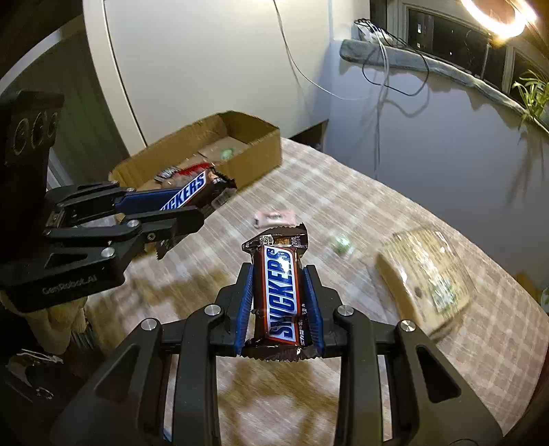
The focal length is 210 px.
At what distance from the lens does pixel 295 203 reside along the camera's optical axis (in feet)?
0.904

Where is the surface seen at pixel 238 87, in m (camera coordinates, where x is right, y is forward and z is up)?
(-0.088, 0.425, 0.305)

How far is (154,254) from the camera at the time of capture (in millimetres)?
236

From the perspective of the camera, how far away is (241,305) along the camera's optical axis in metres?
0.082

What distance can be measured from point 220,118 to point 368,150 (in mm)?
537

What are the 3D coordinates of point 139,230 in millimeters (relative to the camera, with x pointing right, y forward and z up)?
(-75, 99, -7)

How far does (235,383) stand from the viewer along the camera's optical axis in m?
0.140

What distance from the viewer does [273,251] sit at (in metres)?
0.117

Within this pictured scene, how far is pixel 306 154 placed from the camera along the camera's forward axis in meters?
0.345

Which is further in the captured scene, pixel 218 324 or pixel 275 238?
pixel 275 238

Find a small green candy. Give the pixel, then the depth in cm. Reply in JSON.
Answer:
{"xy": [340, 244], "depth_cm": 22.7}

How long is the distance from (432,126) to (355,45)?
33.4cm

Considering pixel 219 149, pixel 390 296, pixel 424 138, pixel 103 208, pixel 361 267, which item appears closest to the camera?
pixel 103 208

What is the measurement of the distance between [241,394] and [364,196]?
0.904ft

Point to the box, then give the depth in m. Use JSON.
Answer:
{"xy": [253, 161], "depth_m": 0.284}

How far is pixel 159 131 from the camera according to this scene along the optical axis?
0.357 meters

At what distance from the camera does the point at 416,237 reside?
7.16 inches

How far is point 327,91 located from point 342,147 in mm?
231

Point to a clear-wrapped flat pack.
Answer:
(425, 278)

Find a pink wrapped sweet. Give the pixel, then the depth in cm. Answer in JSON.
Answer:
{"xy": [274, 218], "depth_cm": 25.7}

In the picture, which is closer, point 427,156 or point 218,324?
point 218,324
